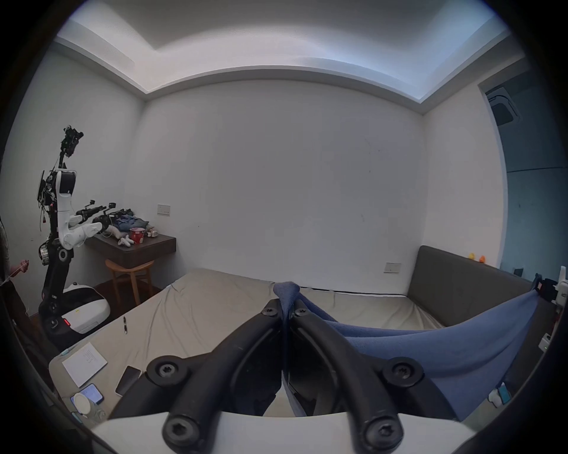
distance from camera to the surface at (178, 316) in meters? 0.70 meters.
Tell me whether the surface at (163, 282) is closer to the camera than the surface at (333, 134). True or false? False.
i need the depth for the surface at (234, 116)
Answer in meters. 1.25 meters.
